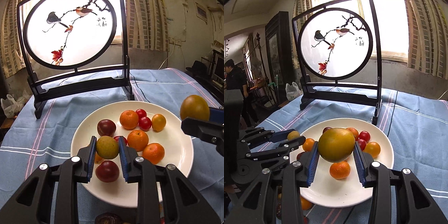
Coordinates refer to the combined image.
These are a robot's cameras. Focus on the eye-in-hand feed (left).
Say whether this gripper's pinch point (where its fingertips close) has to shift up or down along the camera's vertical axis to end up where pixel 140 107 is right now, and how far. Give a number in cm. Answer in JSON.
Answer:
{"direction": "up", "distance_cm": 4.8}

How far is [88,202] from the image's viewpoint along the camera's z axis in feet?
0.427

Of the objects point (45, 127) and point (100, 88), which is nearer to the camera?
point (45, 127)

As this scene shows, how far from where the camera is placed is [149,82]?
453mm

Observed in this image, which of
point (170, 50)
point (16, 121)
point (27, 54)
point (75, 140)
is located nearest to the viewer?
point (75, 140)

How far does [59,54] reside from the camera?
267mm

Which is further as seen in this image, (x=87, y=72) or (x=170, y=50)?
(x=170, y=50)

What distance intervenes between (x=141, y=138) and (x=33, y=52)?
0.384 metres

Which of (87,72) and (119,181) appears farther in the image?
(87,72)

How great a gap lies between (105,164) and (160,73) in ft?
1.883

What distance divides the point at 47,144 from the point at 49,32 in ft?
1.047

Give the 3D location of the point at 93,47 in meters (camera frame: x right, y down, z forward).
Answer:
(-0.056, -0.204, 0.286)

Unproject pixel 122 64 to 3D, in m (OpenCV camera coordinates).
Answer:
(0.036, -0.160, 0.337)

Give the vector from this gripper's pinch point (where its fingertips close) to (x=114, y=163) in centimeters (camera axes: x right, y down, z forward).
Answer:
(1.1, 4.7, 2.7)

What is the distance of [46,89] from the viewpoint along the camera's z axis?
45.3cm

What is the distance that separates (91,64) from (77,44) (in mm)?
739

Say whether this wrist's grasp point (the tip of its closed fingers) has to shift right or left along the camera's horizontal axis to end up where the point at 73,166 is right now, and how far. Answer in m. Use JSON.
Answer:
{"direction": "left", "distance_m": 0.022}

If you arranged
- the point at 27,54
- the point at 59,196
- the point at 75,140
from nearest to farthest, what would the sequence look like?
the point at 59,196, the point at 75,140, the point at 27,54

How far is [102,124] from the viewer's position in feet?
0.721

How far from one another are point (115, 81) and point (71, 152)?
282 millimetres

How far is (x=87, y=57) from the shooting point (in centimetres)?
30.1

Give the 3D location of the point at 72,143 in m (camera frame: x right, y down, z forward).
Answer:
(-0.079, 0.062, 0.195)

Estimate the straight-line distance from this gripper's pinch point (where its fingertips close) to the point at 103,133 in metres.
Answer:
0.088

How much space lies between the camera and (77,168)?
6.9cm

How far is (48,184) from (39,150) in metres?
0.219

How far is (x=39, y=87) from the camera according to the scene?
337mm

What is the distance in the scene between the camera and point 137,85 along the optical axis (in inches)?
17.27
